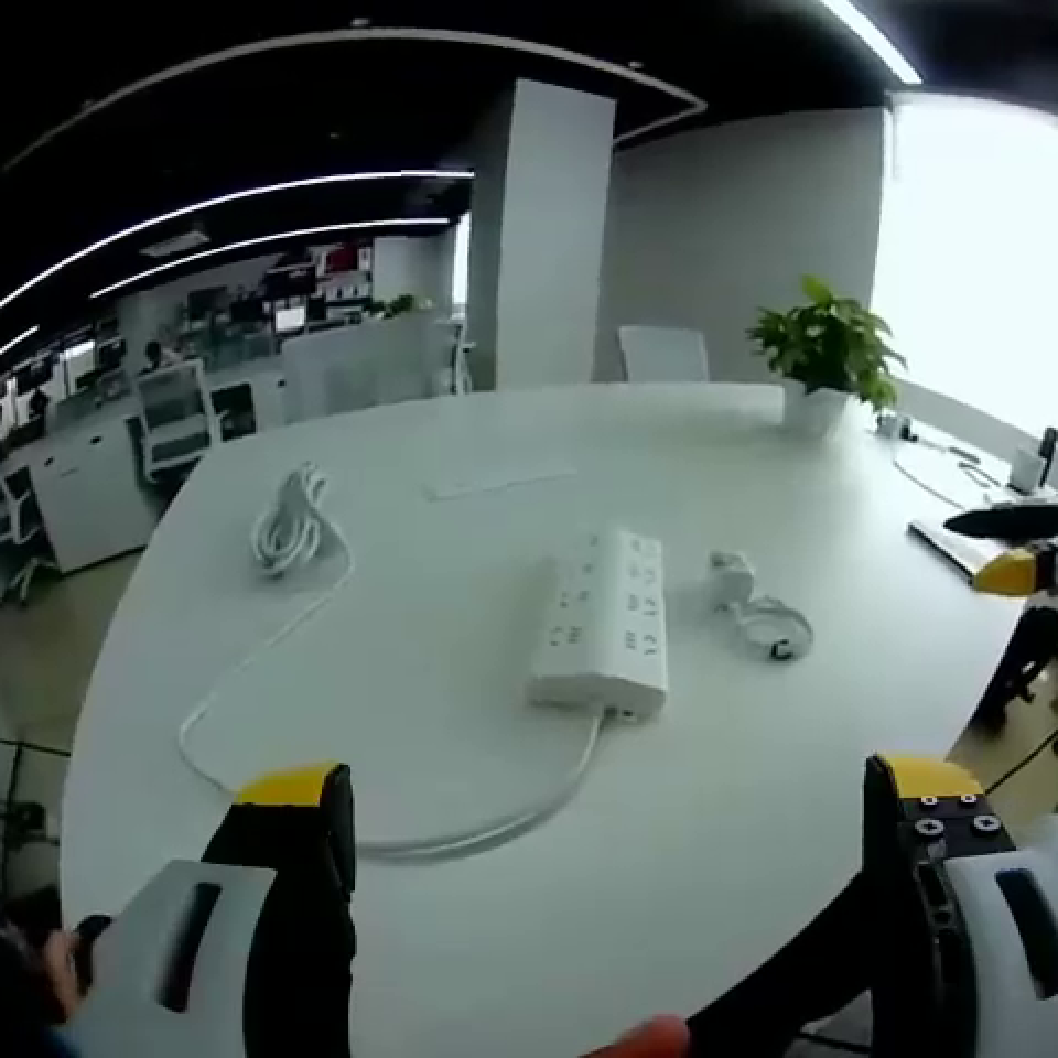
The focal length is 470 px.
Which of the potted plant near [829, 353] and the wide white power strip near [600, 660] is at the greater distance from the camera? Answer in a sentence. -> Of the potted plant near [829, 353] and the wide white power strip near [600, 660], the one sitting further away is the potted plant.
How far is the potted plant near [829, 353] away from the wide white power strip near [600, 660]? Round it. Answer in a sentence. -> distance from the potted plant near [829, 353] to the wide white power strip near [600, 660] is roughly 85 centimeters
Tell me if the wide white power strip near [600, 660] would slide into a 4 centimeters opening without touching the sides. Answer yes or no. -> No.
